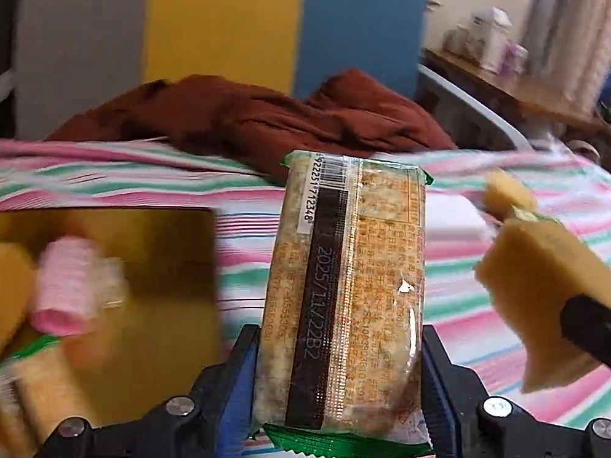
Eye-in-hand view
- how wide is the cracker pack near column 344, row 291, more than 1 inch? True or false?
= true
- Is it the box near column 167, row 246 or the cracker pack near column 344, row 291 that's closer to the camera?
= cracker pack
